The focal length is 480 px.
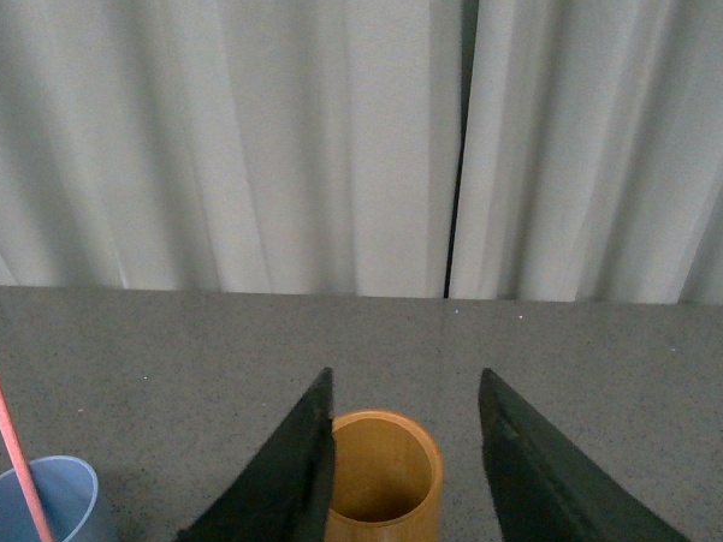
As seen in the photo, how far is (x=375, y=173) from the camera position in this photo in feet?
1.880

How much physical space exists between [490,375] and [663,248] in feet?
2.067

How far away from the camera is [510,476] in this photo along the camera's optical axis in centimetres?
8.2

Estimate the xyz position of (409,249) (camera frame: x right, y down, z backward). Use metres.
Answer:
(0.062, -0.028, -0.622)

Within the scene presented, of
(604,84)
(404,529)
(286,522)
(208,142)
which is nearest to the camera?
(286,522)

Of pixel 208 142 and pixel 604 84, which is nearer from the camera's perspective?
pixel 604 84

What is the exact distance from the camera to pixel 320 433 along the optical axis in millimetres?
80

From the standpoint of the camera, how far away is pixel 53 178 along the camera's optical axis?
0.654 metres

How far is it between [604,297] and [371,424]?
524 millimetres

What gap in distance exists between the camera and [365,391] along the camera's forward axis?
1.648ft

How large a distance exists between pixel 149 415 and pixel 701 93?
676 millimetres

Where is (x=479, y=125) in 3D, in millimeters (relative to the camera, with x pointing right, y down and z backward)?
(133, -164, -541)

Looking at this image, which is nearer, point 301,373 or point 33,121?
point 301,373

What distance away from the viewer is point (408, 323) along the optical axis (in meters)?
0.605

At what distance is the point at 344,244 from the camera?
65.7 centimetres

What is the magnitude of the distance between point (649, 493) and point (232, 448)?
0.361 meters

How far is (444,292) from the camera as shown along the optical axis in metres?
0.678

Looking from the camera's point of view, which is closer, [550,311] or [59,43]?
[59,43]

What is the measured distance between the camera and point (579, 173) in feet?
1.848

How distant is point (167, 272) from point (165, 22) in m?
0.320

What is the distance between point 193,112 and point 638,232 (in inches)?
22.82

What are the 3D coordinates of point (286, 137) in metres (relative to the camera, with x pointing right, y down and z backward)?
(-0.087, -0.156, -0.560)

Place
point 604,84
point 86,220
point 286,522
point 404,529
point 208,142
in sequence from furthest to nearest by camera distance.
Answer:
1. point 86,220
2. point 208,142
3. point 604,84
4. point 404,529
5. point 286,522
